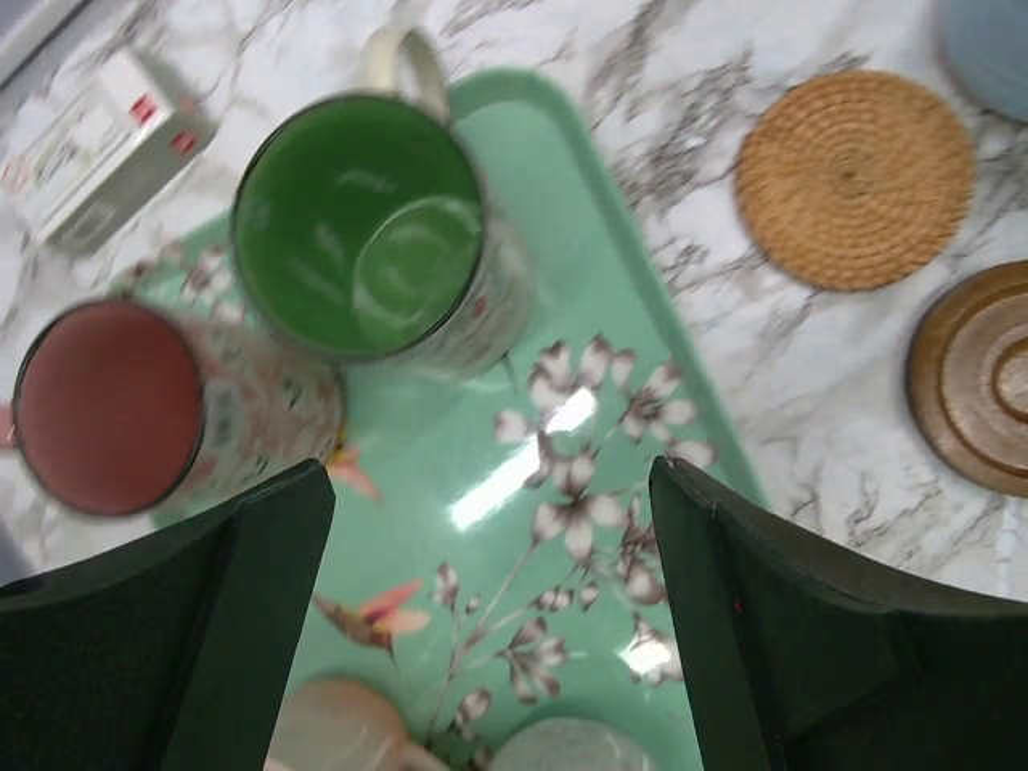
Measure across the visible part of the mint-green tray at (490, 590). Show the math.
Actual size ≈ 21.6 cm
Opposite edges: (350, 385), (756, 482)
Apparent size = √((756 − 350)² + (482 − 385)²) = 417 px
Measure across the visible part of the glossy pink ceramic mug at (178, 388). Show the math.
Actual size ≈ 7.3 cm
Opposite edges: (151, 506), (195, 317)
Apparent size = √((195 − 151)² + (506 − 317)²) = 194 px
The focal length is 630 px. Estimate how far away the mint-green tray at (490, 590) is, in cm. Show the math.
Distance from the camera = focal length × actual size ÷ apparent size = 630 × 21.6 ÷ 417 = 32.6 cm
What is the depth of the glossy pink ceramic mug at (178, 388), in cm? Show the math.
Distance from the camera = focal length × actual size ÷ apparent size = 630 × 7.3 ÷ 194 = 23.7 cm
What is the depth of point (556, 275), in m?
0.33
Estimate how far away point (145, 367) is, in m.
0.25
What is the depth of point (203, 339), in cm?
24.1
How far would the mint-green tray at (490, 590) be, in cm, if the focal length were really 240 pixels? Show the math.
Distance from the camera = focal length × actual size ÷ apparent size = 240 × 21.6 ÷ 417 = 12.4 cm
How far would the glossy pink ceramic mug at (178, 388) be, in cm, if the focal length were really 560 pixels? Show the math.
Distance from the camera = focal length × actual size ÷ apparent size = 560 × 7.3 ÷ 194 = 21.1 cm
